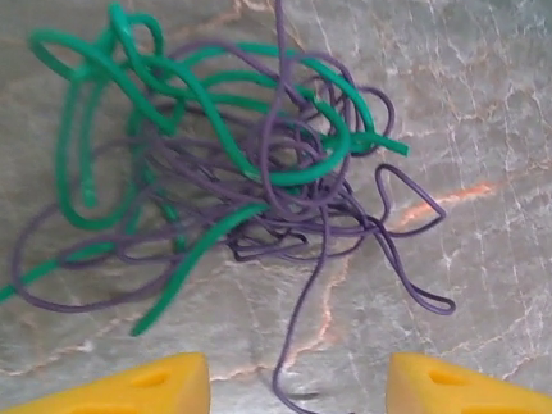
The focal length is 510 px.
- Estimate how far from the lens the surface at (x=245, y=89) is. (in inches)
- 6.8 in.
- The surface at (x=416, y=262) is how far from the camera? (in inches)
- 8.0 in.
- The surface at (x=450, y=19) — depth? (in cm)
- 21.2 cm.
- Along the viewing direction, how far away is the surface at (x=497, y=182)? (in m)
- 0.223 m.
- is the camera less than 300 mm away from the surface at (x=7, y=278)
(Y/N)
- Y.
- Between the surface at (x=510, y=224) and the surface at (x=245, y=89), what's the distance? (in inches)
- 5.4 in.
